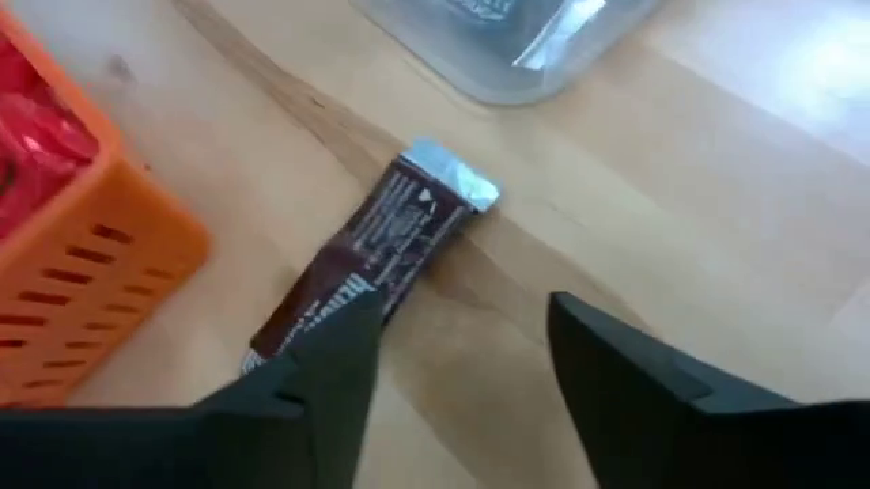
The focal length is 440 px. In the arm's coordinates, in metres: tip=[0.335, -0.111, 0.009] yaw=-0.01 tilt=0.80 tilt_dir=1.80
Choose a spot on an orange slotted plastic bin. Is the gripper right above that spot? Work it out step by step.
Orange slotted plastic bin: pixel (82, 258)
Spot straight below the gripper: (486, 334)
Offset right in the picture ≈ -0.087 m
Offset up in the picture ≈ 0.011 m
Picture right, in the arm's axes = (cos(yaw), sin(yaw)) = (cos(-0.01), sin(-0.01)) = (1.000, -0.010)
Picture up, in the arm's axes = (-sin(yaw), cos(yaw)) = (0.010, 1.000)
Move = offset right × picture right + offset up × picture up = -0.087 × (1.000, -0.010) + 0.011 × (0.010, 1.000) = (-0.087, 0.012) m
Target = tip + move = (0.335, -0.111) + (-0.087, 0.012) = (0.248, -0.099) m
Distance to move = √((-0.087)² + 0.012²) = 0.088 m
Lined up (within 0.02 m)? 0.088 ≥ 0.02, so no
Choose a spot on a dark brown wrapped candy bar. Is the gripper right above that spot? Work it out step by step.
Dark brown wrapped candy bar: pixel (374, 251)
Spot straight below the gripper: (486, 334)
Offset right in the picture ≈ -0.030 m
Offset up in the picture ≈ 0.024 m
Picture right, in the arm's axes = (cos(yaw), sin(yaw)) = (cos(-0.01), sin(-0.01)) = (1.000, -0.010)
Picture up, in the arm's axes = (-sin(yaw), cos(yaw)) = (0.010, 1.000)
Move = offset right × picture right + offset up × picture up = -0.030 × (1.000, -0.010) + 0.024 × (0.010, 1.000) = (-0.030, 0.024) m
Target = tip + move = (0.335, -0.111) + (-0.030, 0.024) = (0.305, -0.087) m
Distance to move = √((-0.030)² + 0.024²) = 0.038 m
Lined up (within 0.02 m)? 0.038 ≥ 0.02, so no
